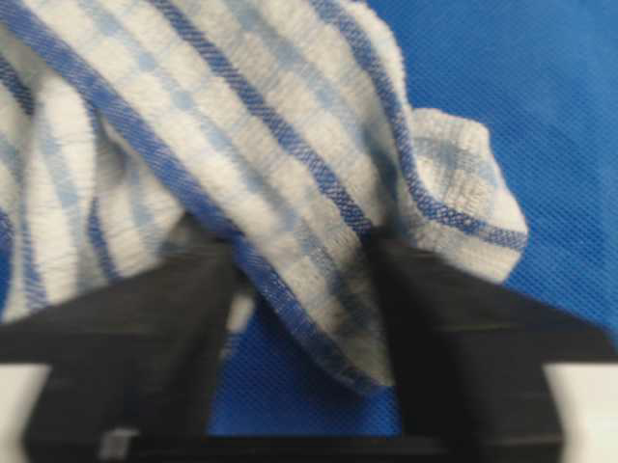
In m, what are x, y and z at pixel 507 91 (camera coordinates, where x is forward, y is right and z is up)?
(0.150, 0.051, 0.033)

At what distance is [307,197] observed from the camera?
12.8 cm

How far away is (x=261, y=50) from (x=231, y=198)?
0.032m

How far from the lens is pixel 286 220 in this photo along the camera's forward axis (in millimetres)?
128

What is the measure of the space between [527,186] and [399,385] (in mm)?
77

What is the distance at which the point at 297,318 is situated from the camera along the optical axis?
0.429 ft

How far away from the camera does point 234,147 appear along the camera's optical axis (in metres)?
0.128

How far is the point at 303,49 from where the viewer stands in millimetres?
127

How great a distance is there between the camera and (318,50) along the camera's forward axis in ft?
0.416

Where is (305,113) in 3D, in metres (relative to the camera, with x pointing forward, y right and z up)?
(0.127, 0.002, 0.023)

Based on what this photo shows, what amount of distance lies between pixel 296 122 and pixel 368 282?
0.036 meters

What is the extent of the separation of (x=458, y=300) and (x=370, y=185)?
0.049 m

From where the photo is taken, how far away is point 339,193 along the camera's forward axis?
0.128 meters

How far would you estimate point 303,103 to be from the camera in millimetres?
127

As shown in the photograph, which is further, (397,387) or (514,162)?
(514,162)

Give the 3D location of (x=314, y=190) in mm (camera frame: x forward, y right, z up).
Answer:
(128, 3, 7)

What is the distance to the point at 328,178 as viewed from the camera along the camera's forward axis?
0.127 meters

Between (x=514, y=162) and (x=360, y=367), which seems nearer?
(x=360, y=367)

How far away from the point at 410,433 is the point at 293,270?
5.1cm
